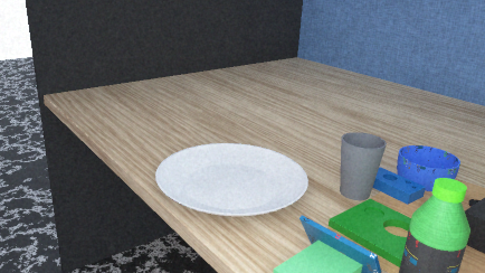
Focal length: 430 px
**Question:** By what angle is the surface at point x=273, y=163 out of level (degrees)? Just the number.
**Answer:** 23

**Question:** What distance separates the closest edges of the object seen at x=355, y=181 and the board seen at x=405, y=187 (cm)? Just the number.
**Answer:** 1.6

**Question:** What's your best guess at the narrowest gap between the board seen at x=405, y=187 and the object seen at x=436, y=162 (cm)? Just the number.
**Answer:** 1.1

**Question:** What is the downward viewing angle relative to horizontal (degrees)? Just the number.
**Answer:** 22

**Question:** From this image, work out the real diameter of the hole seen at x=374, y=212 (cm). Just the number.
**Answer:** 2.9

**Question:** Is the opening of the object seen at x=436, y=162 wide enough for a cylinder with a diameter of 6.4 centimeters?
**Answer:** yes

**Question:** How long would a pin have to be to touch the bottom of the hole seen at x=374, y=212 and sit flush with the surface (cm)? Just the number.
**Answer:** 0.4

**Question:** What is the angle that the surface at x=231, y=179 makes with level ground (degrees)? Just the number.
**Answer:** 0

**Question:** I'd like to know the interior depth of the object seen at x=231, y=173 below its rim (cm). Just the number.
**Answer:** 2.2

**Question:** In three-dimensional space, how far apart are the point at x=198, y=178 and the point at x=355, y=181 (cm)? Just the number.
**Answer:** 26.8

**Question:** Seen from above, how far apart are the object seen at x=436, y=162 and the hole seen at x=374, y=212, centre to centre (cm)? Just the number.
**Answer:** 19.3

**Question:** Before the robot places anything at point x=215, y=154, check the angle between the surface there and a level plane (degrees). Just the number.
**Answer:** 23

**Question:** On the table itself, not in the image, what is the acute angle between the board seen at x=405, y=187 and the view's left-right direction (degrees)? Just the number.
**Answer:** 51

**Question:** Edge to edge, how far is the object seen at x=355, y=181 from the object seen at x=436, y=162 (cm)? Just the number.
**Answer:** 7.3

